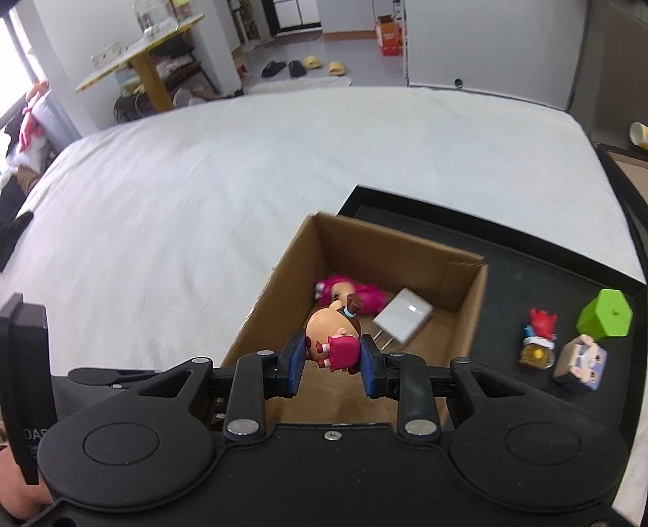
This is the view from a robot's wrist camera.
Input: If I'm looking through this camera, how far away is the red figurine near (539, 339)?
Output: 24.2 cm
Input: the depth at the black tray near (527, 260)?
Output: 31.2 cm
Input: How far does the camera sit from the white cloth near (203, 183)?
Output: 49.5 cm
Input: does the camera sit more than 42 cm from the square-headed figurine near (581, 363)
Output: no
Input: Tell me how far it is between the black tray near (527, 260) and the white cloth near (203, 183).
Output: 52.5 cm
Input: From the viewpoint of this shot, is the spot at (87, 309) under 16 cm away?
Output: no
